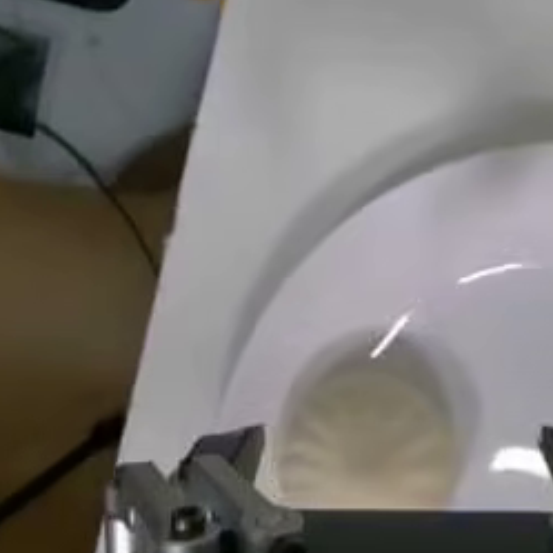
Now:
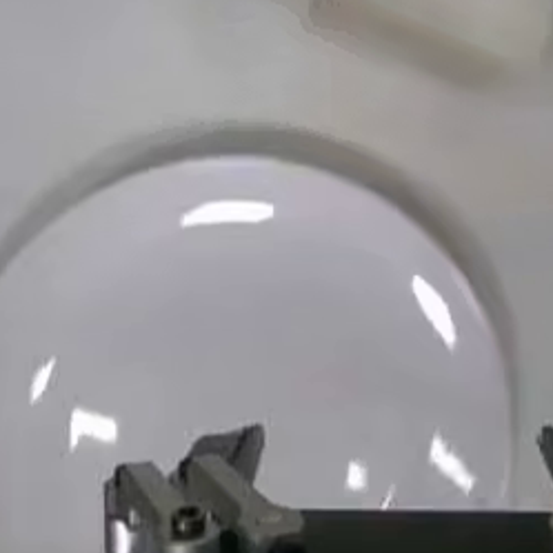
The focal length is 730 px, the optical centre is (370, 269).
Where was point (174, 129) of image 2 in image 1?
[475, 115]
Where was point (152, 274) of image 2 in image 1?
[449, 295]
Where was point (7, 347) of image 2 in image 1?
[282, 380]
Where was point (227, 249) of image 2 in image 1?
[543, 265]
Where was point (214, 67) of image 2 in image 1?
[525, 35]
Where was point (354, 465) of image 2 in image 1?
out of view
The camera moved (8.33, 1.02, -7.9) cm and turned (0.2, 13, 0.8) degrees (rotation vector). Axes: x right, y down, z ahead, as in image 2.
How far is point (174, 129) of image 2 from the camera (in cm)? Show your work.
Same point in image 1: (475, 115)
Lens distortion: small
Corrected for the turn = (475, 115) rotated by (-0.2, -13, -0.8) degrees = (306, 118)
Disparity in x = 306 - 174 = 132 px
Pixels from centre = 306 - 370 = -64 px
Depth = (focal length · move right - pixels from centre · move ahead) / disparity = (730 · 8.33 - (-64) · (-7.9)) / 132 = (6080.9 - 505.6) / 132 = 5575.3 / 132 = 42.2 cm
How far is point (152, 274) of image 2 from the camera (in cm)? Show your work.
Same point in image 1: (449, 295)
Lens distortion: small
Corrected for the turn = (449, 295) rotated by (-0.2, -13, -0.8) degrees = (283, 298)
Disparity in x = 283 - 152 = 131 px
Pixels from centre = 283 - 370 = -87 px
Depth = (focal length · move right - pixels from centre · move ahead) / disparity = (730 · 8.33 - (-87) · (-7.9)) / 131 = (6080.9 - 687.3) / 131 = 5393.6 / 131 = 41.2 cm
